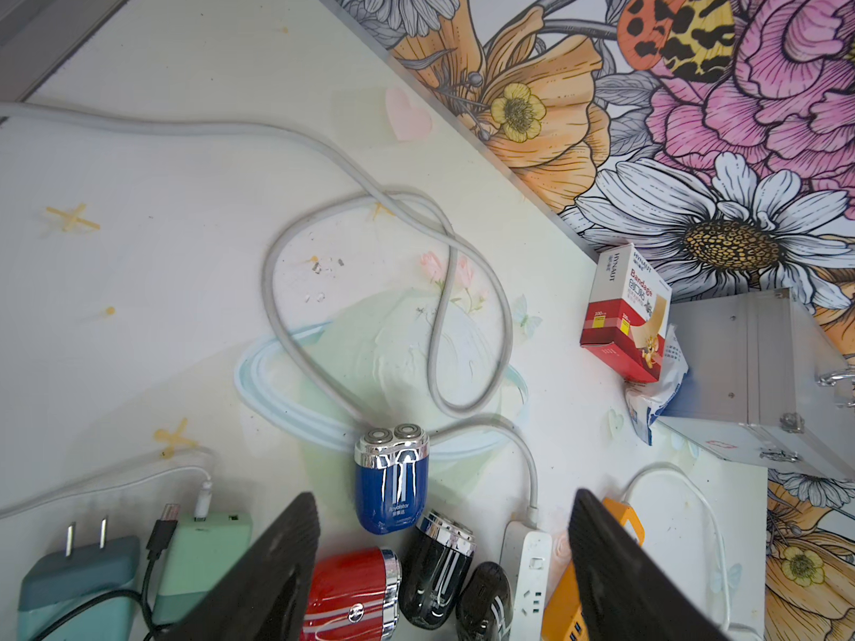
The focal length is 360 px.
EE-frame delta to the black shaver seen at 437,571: left: 0.8 cm, down: 20.3 cm, forward: 9.9 cm
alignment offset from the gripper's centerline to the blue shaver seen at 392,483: left: 4.0 cm, down: 13.1 cm
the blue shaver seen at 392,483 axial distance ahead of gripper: 11.5 cm
